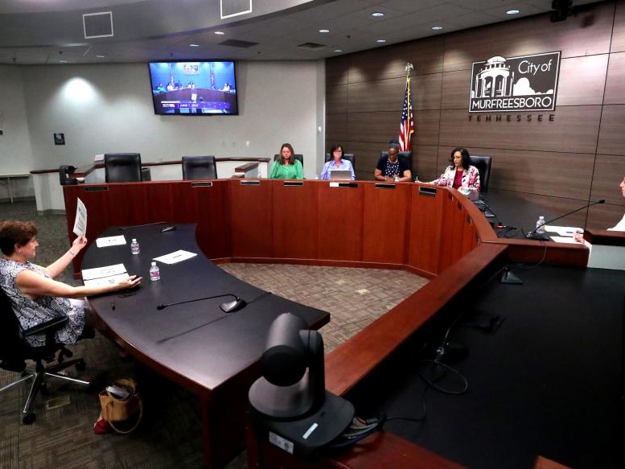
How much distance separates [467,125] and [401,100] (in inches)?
56.5

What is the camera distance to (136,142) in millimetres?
9507

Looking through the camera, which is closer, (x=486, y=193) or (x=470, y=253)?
(x=470, y=253)

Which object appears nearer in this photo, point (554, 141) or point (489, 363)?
point (489, 363)

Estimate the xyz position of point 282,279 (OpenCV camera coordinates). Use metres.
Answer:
(-0.31, 0.48, 4.47)

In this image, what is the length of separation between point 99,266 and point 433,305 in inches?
84.2

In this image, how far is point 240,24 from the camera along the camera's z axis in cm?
559

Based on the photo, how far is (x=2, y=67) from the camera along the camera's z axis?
910 centimetres

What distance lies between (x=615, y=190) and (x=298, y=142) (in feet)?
20.5

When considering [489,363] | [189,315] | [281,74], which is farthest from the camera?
[281,74]

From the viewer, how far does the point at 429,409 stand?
3.64 ft

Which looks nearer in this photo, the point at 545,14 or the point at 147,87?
the point at 545,14

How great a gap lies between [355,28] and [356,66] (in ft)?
6.37

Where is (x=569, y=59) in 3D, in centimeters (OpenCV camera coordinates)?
(300, -203, 469)

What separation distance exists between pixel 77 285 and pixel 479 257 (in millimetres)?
4067

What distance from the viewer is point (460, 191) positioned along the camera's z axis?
14.5 feet

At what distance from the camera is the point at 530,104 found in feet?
16.8

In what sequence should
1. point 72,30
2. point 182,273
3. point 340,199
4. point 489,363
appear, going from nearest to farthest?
point 489,363, point 182,273, point 340,199, point 72,30

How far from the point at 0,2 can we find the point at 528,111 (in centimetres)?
765

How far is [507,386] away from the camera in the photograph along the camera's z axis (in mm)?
1212

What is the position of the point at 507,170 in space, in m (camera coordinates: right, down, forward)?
(2.66, -0.88, 5.54)

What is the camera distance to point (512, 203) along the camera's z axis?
14.4 ft

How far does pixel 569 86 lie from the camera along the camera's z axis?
4.73 meters
